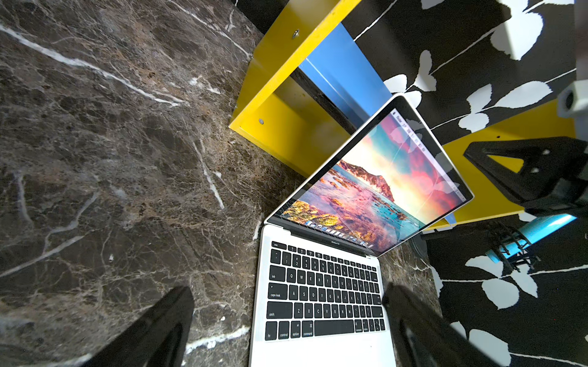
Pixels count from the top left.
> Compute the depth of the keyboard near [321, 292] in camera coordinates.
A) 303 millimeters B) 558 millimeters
A
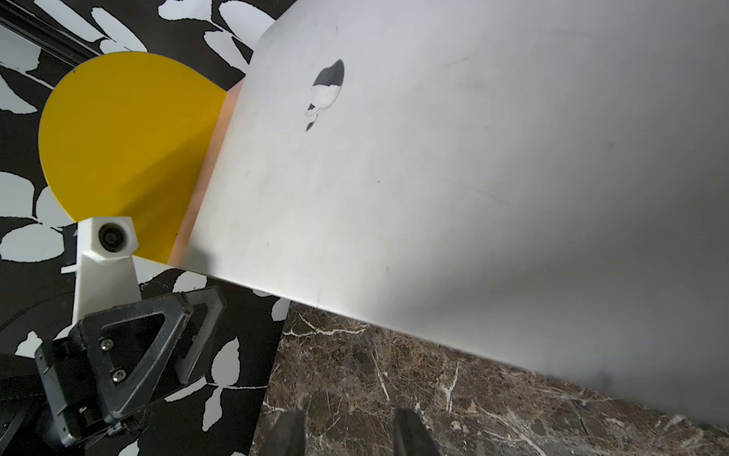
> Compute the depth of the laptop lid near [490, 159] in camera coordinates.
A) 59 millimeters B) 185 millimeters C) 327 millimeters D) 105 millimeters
D
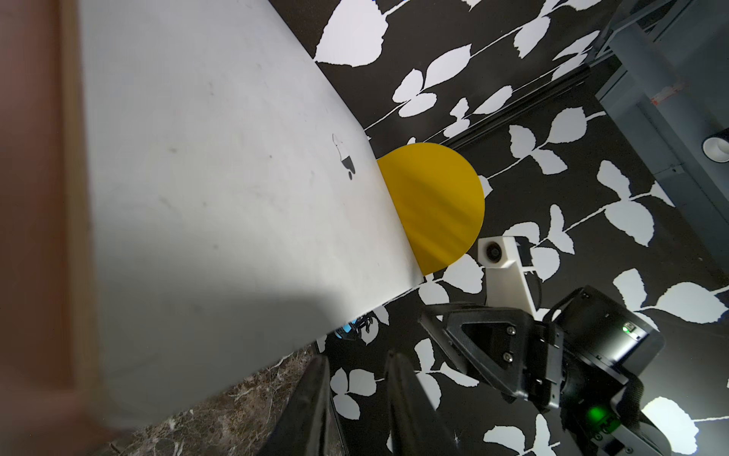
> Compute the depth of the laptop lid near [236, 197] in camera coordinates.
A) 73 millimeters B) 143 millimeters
A
